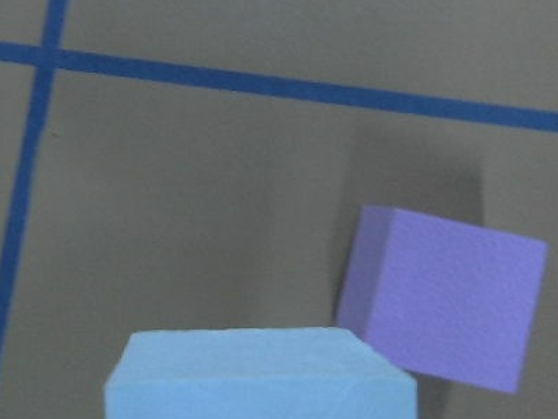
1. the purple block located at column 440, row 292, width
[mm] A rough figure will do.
79
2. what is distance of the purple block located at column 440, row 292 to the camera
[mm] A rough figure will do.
258
